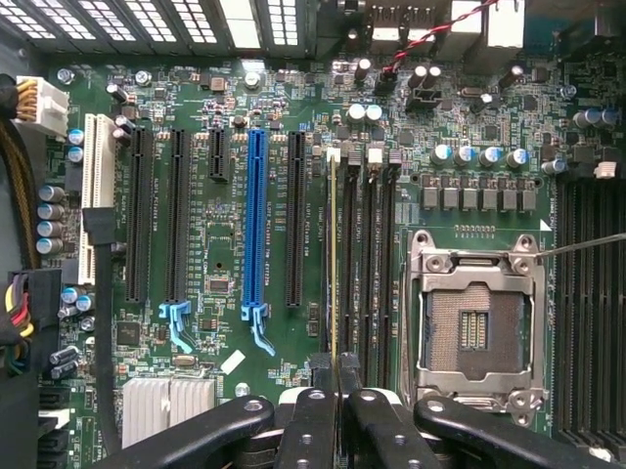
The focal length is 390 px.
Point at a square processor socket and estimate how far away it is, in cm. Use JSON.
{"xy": [476, 302], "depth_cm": 20.1}
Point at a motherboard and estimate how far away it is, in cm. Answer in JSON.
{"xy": [309, 209], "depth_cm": 20.4}
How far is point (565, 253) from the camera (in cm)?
20.2
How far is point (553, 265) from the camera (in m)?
0.20
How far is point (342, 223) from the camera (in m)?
0.20
